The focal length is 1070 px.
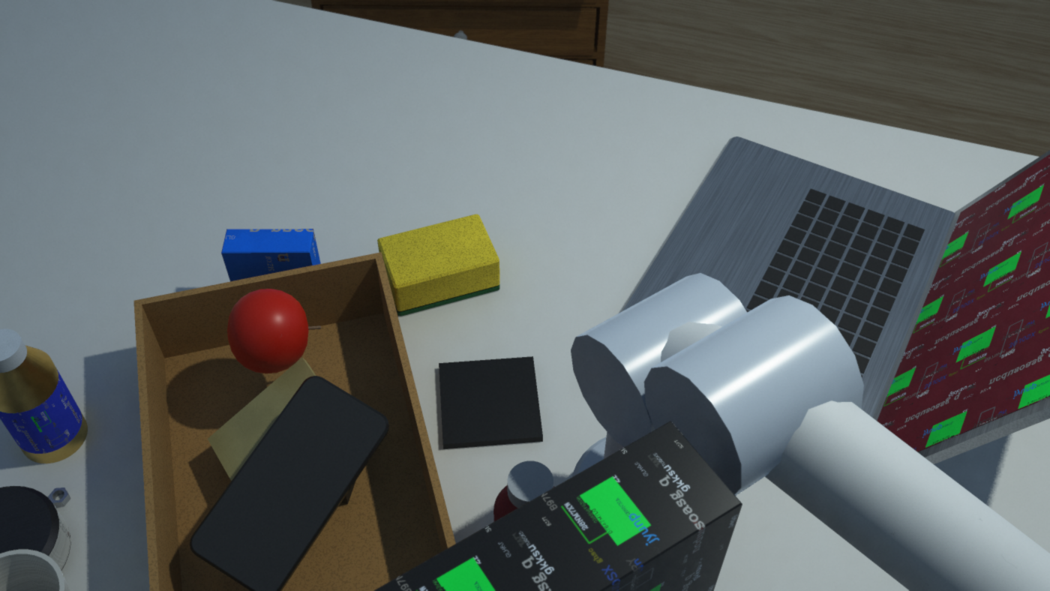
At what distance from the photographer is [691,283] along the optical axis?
668 mm

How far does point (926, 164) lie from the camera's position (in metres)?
1.070

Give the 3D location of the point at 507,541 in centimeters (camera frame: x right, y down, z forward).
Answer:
(-0.8, 11.3, 49.2)

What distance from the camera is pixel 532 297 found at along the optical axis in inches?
37.68

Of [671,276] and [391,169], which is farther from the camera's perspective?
[391,169]

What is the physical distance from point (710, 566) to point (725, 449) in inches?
2.36

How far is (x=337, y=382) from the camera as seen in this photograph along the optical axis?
2.930 ft

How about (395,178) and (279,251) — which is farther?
(395,178)

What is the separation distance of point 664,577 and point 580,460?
0.983ft

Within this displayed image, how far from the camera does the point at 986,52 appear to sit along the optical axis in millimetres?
2567

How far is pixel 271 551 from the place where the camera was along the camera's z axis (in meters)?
0.729

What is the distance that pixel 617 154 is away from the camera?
107.7 centimetres

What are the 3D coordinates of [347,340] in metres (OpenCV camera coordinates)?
(-0.152, 0.038, 0.921)

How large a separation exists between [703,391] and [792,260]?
1.478 feet

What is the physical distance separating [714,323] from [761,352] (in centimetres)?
7.6

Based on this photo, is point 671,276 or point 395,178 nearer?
point 671,276

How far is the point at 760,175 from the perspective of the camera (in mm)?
1041
